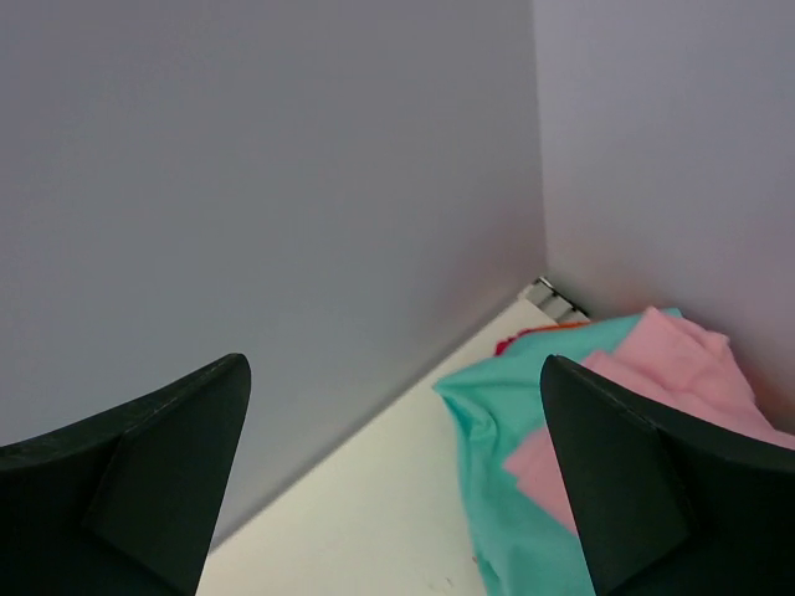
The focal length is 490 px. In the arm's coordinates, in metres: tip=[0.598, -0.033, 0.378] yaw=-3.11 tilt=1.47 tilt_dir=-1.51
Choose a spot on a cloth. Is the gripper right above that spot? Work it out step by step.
Cloth: pixel (528, 555)
Going straight down, the gripper lands at: (505, 524)
Gap right in the image ≈ 0.015 m
Gap up in the image ≈ -0.023 m
Image right, in the arm's axes = (cos(yaw), sin(yaw)) = (cos(-3.11), sin(-3.11)) = (-1.000, -0.032)
Image up, in the arm's axes = (-sin(yaw), cos(yaw)) = (0.032, -1.000)
Move = gap right * image right + gap up * image up = 0.015 * (-1.000, -0.032) + (-0.023) * (0.032, -1.000) = (-0.016, 0.023) m
Target = tip + move = (0.598, -0.033) + (-0.016, 0.023) = (0.582, -0.010) m
Length of the move = sqrt((-0.016)^2 + 0.023^2) = 0.028 m
Lined up (within 0.02 m)? 0.028 >= 0.02, so no
